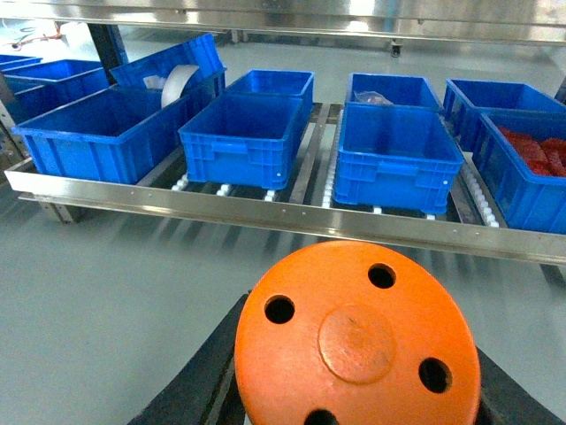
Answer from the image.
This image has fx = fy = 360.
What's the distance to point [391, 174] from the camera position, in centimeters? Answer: 94.3 centimeters.
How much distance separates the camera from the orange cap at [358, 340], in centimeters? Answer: 6.6 centimeters.
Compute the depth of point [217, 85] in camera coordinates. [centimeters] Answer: 165.2 centimeters.
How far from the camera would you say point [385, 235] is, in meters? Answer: 0.984 meters.
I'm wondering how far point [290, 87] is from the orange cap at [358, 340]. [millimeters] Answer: 1771 millimeters.
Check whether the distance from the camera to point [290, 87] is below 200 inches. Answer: Yep.
